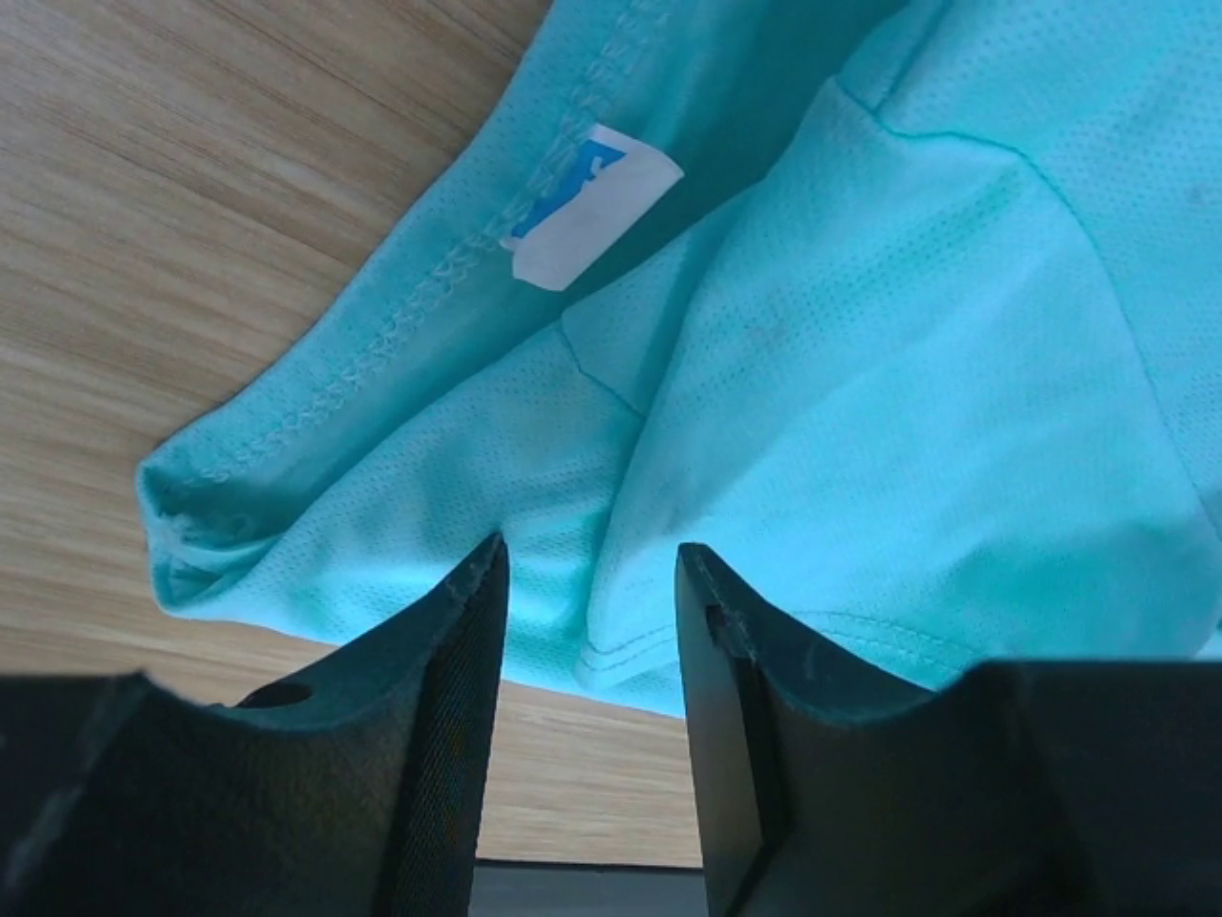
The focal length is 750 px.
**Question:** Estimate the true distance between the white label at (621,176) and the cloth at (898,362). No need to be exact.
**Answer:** about 63 mm

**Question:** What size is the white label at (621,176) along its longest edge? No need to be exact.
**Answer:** about 25 mm

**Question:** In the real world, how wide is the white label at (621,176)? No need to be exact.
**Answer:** about 11 mm

